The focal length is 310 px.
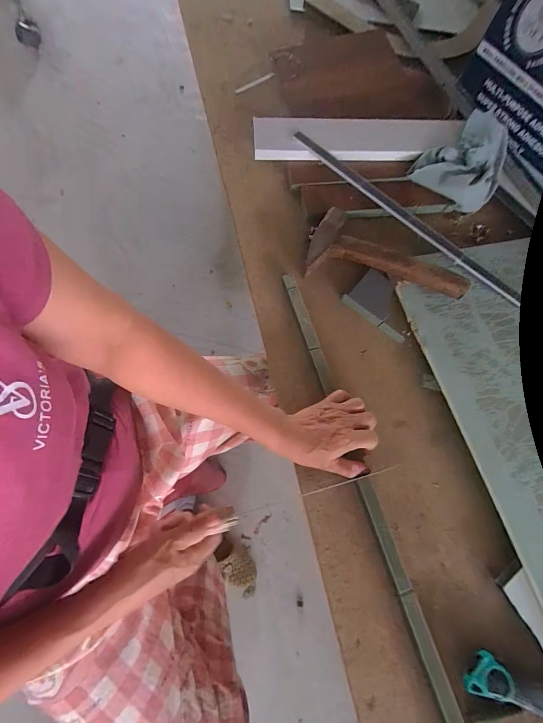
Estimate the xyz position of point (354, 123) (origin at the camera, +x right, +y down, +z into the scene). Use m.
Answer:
(0.146, -0.420, 0.555)

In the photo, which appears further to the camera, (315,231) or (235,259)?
(235,259)

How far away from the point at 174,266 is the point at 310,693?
1.356 meters

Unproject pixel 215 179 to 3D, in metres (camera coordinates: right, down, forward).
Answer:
(-0.203, -0.657, 1.134)

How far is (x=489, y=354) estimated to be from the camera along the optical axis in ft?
1.506

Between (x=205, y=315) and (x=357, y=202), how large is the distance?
2.289 feet

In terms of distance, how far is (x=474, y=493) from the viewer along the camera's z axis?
1.320 ft

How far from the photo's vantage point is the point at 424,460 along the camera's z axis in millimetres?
413

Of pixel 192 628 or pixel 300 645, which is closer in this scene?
pixel 192 628

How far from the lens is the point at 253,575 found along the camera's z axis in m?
0.813

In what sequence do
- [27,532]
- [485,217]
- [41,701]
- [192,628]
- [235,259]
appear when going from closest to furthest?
[27,532]
[41,701]
[192,628]
[485,217]
[235,259]

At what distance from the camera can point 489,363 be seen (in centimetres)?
45.3

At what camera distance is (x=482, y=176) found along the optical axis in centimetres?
53.2

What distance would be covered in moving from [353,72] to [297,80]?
14.0 cm

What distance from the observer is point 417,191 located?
54.9 cm

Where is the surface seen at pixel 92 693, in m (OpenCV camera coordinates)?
(-0.199, 0.369, 0.349)

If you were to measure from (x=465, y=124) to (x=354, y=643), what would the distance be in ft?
2.599

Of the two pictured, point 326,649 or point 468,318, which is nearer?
point 468,318

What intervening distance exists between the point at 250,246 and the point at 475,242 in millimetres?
407

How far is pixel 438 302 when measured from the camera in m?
0.480

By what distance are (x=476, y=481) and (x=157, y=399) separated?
407mm

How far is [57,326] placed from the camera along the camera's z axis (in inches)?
9.23

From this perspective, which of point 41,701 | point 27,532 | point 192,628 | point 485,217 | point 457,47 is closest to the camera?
point 27,532
